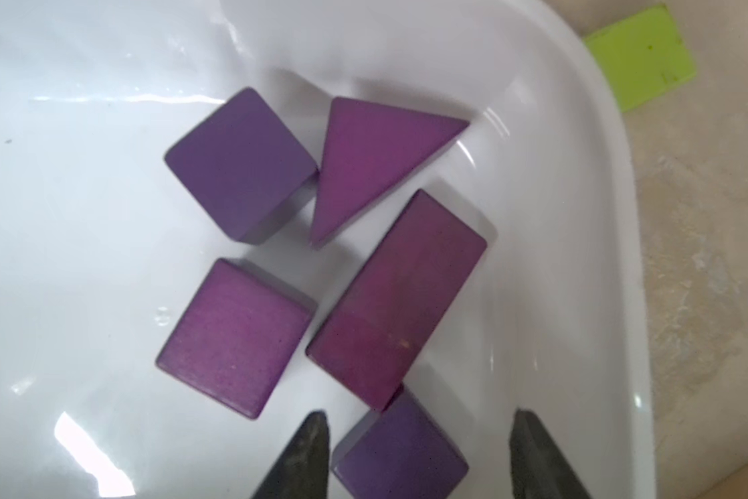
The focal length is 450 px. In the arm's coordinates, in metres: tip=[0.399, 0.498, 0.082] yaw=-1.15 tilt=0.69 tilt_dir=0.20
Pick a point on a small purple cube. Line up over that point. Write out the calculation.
Small purple cube: at (402, 471)
Going straight down, the gripper lands at: (400, 400)
Offset right in the image ≈ 0.002 m
Offset up in the image ≈ -0.018 m
Image right, in the arm's axes = (cos(yaw), sin(yaw)) = (cos(-1.15), sin(-1.15)) = (0.408, -0.913)
Image up, in the arm's axes = (-sin(yaw), cos(yaw)) = (0.913, 0.408)
Move = offset right * image right + offset up * image up = 0.002 * (0.408, -0.913) + (-0.018) * (0.913, 0.408) = (-0.016, -0.009) m
Target = tip + move = (0.399, 0.498) + (-0.016, -0.009) = (0.383, 0.489) m
Length of the move = sqrt((-0.016)^2 + (-0.009)^2) = 0.018 m
Lined up already (within 0.02 m)? 0.018 < 0.02, so yes
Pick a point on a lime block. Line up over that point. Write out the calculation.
Lime block: at (638, 59)
Going straight down, the gripper lands at: (400, 400)
Offset right in the image ≈ 0.088 m
Offset up in the image ≈ 0.111 m
Image right, in the arm's axes = (cos(yaw), sin(yaw)) = (cos(-1.15), sin(-1.15)) = (0.408, -0.913)
Image up, in the arm's axes = (-sin(yaw), cos(yaw)) = (0.913, 0.408)
Move = offset right * image right + offset up * image up = 0.088 * (0.408, -0.913) + 0.111 * (0.913, 0.408) = (0.137, -0.035) m
Target = tip + move = (0.399, 0.498) + (0.137, -0.035) = (0.536, 0.463) m
Length of the move = sqrt(0.137^2 + (-0.035)^2) = 0.141 m
Lined up already (within 0.02 m)? 0.141 >= 0.02, so no
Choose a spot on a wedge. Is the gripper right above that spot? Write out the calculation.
Wedge: at (379, 154)
Going straight down, the gripper lands at: (400, 400)
Offset right in the image ≈ -0.010 m
Offset up in the image ≈ 0.067 m
Image right, in the arm's axes = (cos(yaw), sin(yaw)) = (cos(-1.15), sin(-1.15)) = (0.408, -0.913)
Image up, in the arm's axes = (-sin(yaw), cos(yaw)) = (0.913, 0.408)
Move = offset right * image right + offset up * image up = -0.010 * (0.408, -0.913) + 0.067 * (0.913, 0.408) = (0.057, 0.036) m
Target = tip + move = (0.399, 0.498) + (0.057, 0.036) = (0.456, 0.534) m
Length of the move = sqrt(0.057^2 + 0.036^2) = 0.067 m
Lined up (within 0.02 m)? 0.067 >= 0.02, so no
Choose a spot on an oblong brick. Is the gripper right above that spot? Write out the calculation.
Oblong brick: at (398, 293)
Going straight down, the gripper lands at: (400, 400)
Offset right in the image ≈ -0.001 m
Offset up in the image ≈ 0.030 m
Image right, in the arm's axes = (cos(yaw), sin(yaw)) = (cos(-1.15), sin(-1.15)) = (0.408, -0.913)
Image up, in the arm's axes = (-sin(yaw), cos(yaw)) = (0.913, 0.408)
Move = offset right * image right + offset up * image up = -0.001 * (0.408, -0.913) + 0.030 * (0.913, 0.408) = (0.027, 0.013) m
Target = tip + move = (0.399, 0.498) + (0.027, 0.013) = (0.426, 0.511) m
Length of the move = sqrt(0.027^2 + 0.013^2) = 0.030 m
Lined up (within 0.02 m)? 0.030 >= 0.02, so no
